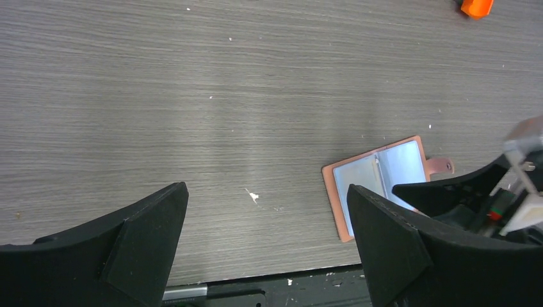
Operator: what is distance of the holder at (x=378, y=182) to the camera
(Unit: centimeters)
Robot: Approximately 37 cm
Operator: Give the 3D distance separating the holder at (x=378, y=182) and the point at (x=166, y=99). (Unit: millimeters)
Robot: Approximately 286 mm
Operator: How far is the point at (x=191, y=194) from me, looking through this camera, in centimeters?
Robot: Approximately 32 cm
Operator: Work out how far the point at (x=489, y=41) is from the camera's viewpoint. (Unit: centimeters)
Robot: Approximately 43 cm
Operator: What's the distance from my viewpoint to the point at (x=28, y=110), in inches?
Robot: Approximately 11 in
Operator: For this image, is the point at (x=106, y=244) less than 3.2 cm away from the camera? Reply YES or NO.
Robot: NO
